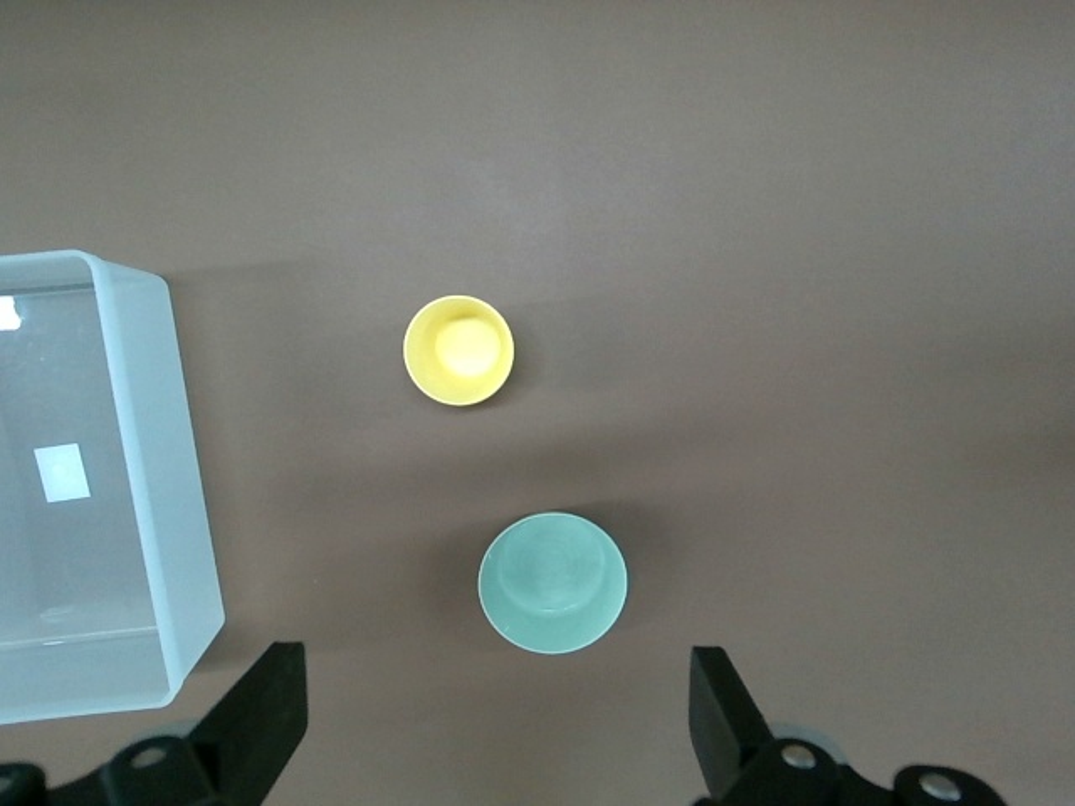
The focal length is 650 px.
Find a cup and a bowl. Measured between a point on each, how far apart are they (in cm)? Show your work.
Cup: at (457, 351), depth ≈ 53.0 cm
Bowl: at (553, 581), depth ≈ 56.6 cm
Gap in the image plane ≈ 21.2 cm
Depth gap = 56.6 - 53.0 = 3.6 cm
Straight-line distance = sqrt(gap in the image plane^2 + depth gap^2) = sqrt(21.2^2 + 3.6^2) = 21.5 cm
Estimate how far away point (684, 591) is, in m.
0.57
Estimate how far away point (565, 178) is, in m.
0.52
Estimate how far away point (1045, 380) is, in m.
0.56
